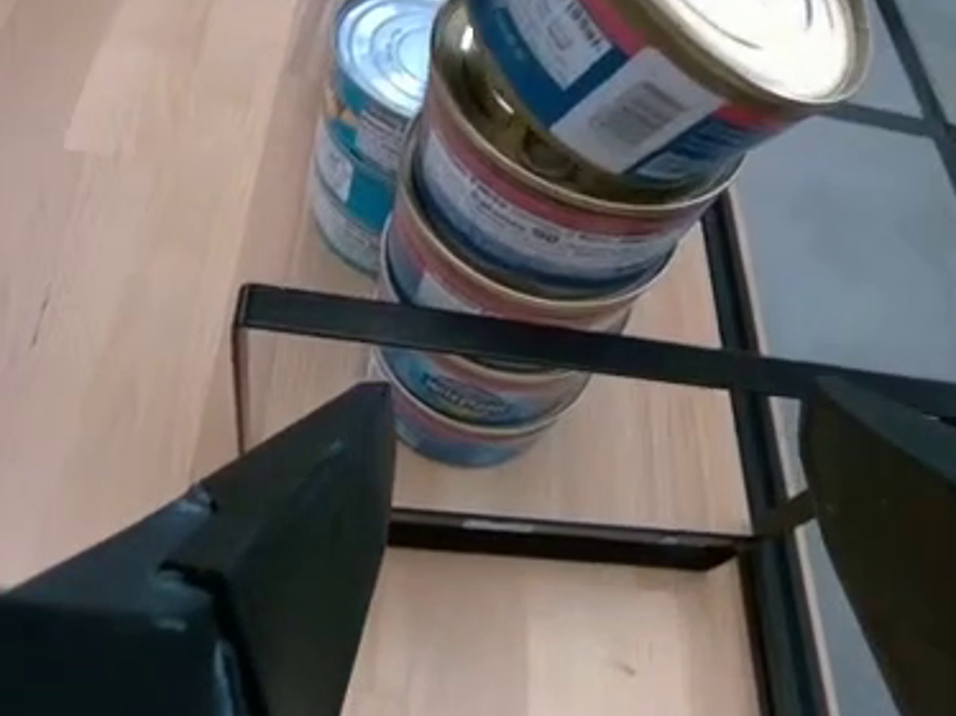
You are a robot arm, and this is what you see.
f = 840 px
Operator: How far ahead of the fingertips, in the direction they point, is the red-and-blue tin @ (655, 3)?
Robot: The remaining forward travel before the fingers are even with the red-and-blue tin @ (655, 3) is 6.1 cm.
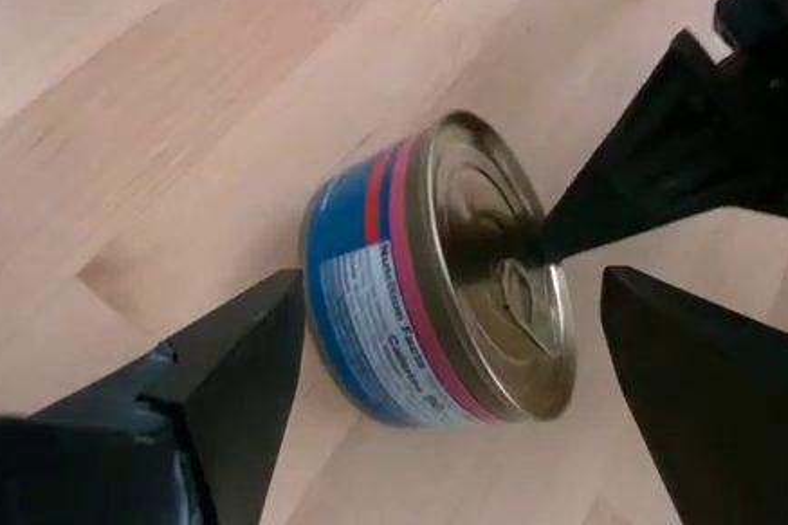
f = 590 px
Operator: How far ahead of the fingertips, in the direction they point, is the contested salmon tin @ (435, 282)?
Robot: The remaining forward travel before the fingers are even with the contested salmon tin @ (435, 282) is 3.8 cm.
